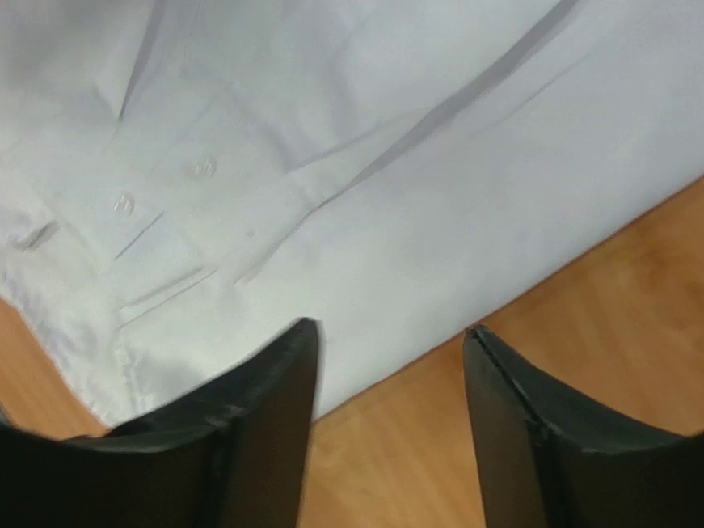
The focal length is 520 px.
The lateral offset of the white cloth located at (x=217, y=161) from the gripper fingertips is 3 in left.
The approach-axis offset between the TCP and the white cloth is 5 in.
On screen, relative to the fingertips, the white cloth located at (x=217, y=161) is higher.
